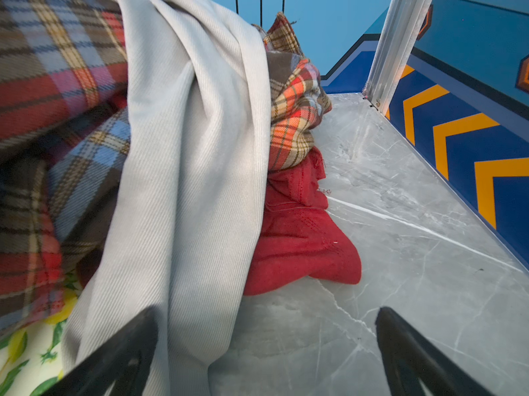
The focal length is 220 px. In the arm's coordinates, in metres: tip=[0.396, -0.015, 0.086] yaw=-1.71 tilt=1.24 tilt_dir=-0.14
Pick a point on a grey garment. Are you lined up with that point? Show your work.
Grey garment: pixel (196, 172)
Going straight down, the gripper lands at: (263, 356)
Gap right in the image ≈ -0.033 m
Gap up in the image ≈ 0.053 m
Image right, in the arm's axes = (cos(yaw), sin(yaw)) = (cos(-1.71), sin(-1.71)) = (-0.139, -0.990)
Image up, in the arm's axes = (-sin(yaw), cos(yaw)) = (0.990, -0.139)
Move = gap right × image right + gap up × image up = -0.033 × (-0.139, -0.990) + 0.053 × (0.990, -0.139) = (0.057, 0.025) m
Target = tip + move = (0.396, -0.015) + (0.057, 0.025) = (0.453, 0.010) m
Distance to move = √(0.057² + 0.025²) = 0.062 m
Lined up (within 0.02 m)? 0.062 ≥ 0.02, so no
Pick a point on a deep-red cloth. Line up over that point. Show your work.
Deep-red cloth: pixel (299, 240)
Going straight down, the gripper lands at: (263, 356)
Gap right in the image ≈ 0.027 m
Gap up in the image ≈ 0.064 m
Image right, in the arm's axes = (cos(yaw), sin(yaw)) = (cos(-1.71), sin(-1.71)) = (-0.139, -0.990)
Image up, in the arm's axes = (-sin(yaw), cos(yaw)) = (0.990, -0.139)
Move = gap right × image right + gap up × image up = 0.027 × (-0.139, -0.990) + 0.064 × (0.990, -0.139) = (0.060, -0.036) m
Target = tip + move = (0.396, -0.015) + (0.060, -0.036) = (0.456, -0.051) m
Distance to move = √(0.060² + (-0.036)²) = 0.070 m
Lined up to begin with (within 0.02 m)? 0.070 ≥ 0.02, so no
